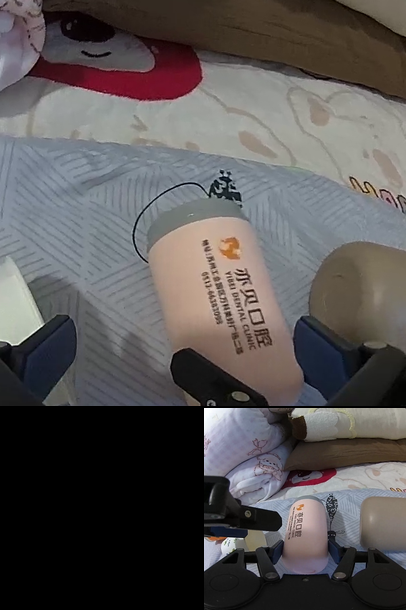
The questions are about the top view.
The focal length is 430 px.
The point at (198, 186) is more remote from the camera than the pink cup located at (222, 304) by 10.8 cm.
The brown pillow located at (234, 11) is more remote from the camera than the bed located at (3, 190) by 13.6 cm.
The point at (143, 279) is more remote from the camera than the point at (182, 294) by 4.7 cm.
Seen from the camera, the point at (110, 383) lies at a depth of 20.8 cm.
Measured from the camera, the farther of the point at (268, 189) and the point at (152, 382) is the point at (268, 189).
